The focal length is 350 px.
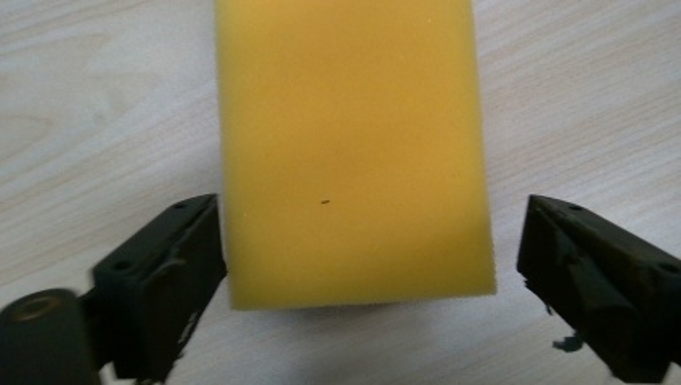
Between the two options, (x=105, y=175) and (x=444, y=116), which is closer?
(x=444, y=116)

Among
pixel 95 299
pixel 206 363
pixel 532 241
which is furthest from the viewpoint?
pixel 206 363

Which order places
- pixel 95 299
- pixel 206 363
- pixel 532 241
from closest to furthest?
pixel 95 299 → pixel 532 241 → pixel 206 363

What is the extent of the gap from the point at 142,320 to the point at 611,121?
15.6cm

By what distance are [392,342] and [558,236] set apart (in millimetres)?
69

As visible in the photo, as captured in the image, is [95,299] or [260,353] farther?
[260,353]

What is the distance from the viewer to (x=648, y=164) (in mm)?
125

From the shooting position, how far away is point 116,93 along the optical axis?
12.6 cm

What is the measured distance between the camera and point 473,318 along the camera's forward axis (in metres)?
0.122

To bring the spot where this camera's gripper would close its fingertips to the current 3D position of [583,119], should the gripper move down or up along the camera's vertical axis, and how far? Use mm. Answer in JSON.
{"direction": "up", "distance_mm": 34}

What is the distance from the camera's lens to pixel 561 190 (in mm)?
124

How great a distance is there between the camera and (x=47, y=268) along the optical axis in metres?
0.123

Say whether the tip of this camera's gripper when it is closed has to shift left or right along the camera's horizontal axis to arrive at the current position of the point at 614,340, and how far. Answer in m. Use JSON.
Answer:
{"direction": "right", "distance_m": 0.042}

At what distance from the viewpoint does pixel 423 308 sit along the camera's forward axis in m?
0.122

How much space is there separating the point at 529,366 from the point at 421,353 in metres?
0.038

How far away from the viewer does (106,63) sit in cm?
12.6

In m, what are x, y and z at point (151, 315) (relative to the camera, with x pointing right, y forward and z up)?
(-0.033, 0.061, -0.022)

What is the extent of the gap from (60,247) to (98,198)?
22 millimetres

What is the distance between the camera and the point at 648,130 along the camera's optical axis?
4.94 inches

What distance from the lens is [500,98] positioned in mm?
126

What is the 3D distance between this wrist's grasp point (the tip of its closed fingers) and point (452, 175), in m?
0.036

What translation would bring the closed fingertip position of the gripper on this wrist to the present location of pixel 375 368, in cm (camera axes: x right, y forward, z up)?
(0.2, 0.8, -5.4)

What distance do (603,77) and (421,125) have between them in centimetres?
8.7

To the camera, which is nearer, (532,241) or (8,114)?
(532,241)

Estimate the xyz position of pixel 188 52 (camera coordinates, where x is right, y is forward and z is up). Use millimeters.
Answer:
(-55, 126, 51)

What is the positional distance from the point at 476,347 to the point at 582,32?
120mm

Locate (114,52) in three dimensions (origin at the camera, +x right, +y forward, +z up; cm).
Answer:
(-8.3, 12.6, 5.2)
